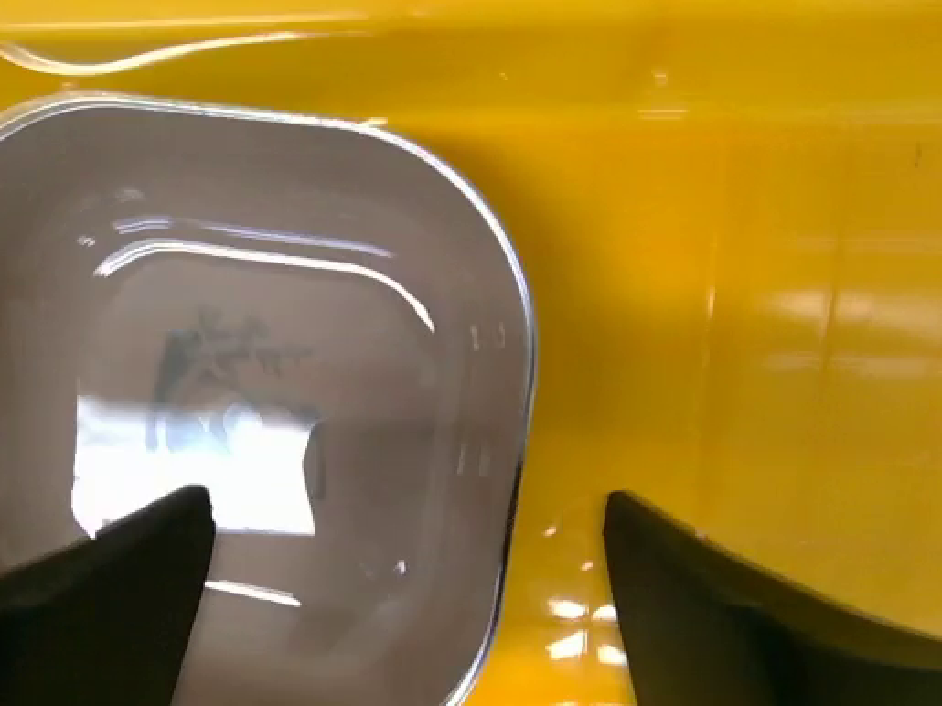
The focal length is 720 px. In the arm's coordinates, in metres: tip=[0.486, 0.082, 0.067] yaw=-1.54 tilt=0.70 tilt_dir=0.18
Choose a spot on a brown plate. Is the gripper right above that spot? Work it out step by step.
Brown plate: at (198, 436)
Spot straight below the gripper: (432, 456)
Error right in the picture ≈ -0.064 m
Error up in the picture ≈ 0.004 m
Picture right, in the arm's axes = (cos(yaw), sin(yaw)) = (cos(-1.54), sin(-1.54)) = (0.031, -1.000)
Picture up, in the arm's axes = (-sin(yaw), cos(yaw)) = (1.000, 0.031)
Move = error right × picture right + error up × picture up = -0.064 × (0.031, -1.000) + 0.004 × (1.000, 0.031) = (0.002, 0.064) m
Target = tip + move = (0.486, 0.082) + (0.002, 0.064) = (0.488, 0.146) m
Distance to move = √(0.002² + 0.064²) = 0.064 m
Lined up (within 0.02 m)? 0.064 ≥ 0.02, so no
